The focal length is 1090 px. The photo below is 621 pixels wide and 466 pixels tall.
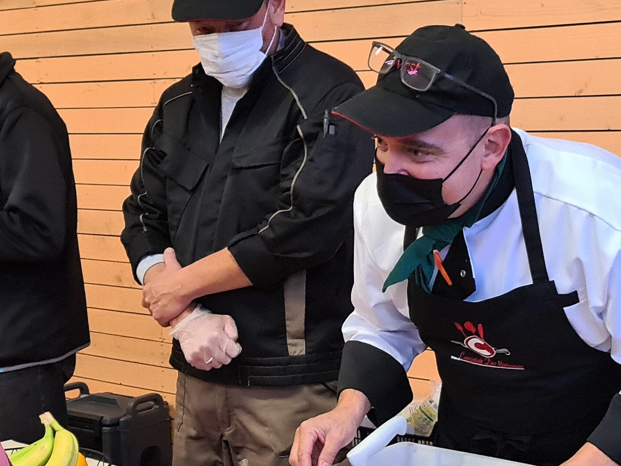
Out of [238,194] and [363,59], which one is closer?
[238,194]

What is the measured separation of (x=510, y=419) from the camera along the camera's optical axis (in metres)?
2.19

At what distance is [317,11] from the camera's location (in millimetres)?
4830

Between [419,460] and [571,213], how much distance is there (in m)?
0.58

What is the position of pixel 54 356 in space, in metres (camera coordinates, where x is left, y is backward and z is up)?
(0.83, -3.60, -0.41)

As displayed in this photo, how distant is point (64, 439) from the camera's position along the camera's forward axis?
226cm

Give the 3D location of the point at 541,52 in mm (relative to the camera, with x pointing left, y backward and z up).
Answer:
(-866, -4115, 671)

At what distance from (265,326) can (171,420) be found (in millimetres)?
2112

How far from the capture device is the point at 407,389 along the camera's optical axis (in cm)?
248

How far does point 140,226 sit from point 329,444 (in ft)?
4.94

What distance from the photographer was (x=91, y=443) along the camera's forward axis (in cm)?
476

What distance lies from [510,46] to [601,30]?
373 mm

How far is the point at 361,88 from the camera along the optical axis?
11.0ft

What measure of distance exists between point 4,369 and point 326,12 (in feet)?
7.02

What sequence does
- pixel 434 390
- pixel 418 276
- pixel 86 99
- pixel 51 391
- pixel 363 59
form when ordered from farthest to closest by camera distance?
pixel 86 99
pixel 363 59
pixel 51 391
pixel 434 390
pixel 418 276

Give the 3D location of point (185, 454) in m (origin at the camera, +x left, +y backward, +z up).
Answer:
(0.39, -3.41, -0.70)

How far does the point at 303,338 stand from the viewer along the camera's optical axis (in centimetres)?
313

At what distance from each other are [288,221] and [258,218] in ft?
0.61

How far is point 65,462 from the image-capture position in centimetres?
221

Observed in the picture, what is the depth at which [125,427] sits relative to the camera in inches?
186

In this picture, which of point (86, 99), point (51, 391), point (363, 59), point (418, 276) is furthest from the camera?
point (86, 99)

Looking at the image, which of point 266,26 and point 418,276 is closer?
point 418,276

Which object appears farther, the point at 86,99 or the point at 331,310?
the point at 86,99
